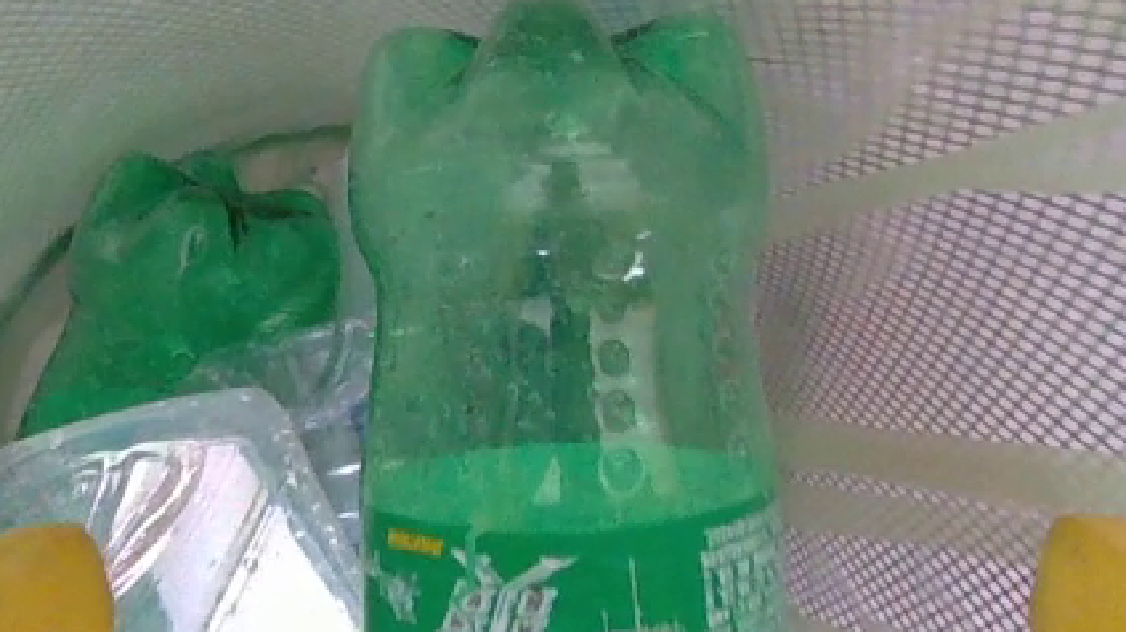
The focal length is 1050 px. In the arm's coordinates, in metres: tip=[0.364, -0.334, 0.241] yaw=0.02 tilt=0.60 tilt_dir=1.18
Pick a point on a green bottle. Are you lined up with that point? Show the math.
Green bottle: at (559, 181)
Going straight down, the gripper lands at: (488, 497)
Offset right in the image ≈ 0.009 m
Offset up in the image ≈ 0.039 m
Image right, in the arm's axes = (cos(yaw), sin(yaw)) = (cos(0.02), sin(0.02)) = (1.000, 0.020)
Image up, in the arm's axes = (-sin(yaw), cos(yaw)) = (-0.020, 1.000)
Move = offset right * image right + offset up * image up = 0.009 * (1.000, 0.020) + 0.039 * (-0.020, 1.000) = (0.008, 0.039) m
Goal = tip + move = (0.364, -0.334) + (0.008, 0.039) = (0.372, -0.295) m
Distance to move = sqrt(0.008^2 + 0.039^2) = 0.040 m
Lined up (within 0.02 m)? 0.040 >= 0.02, so no
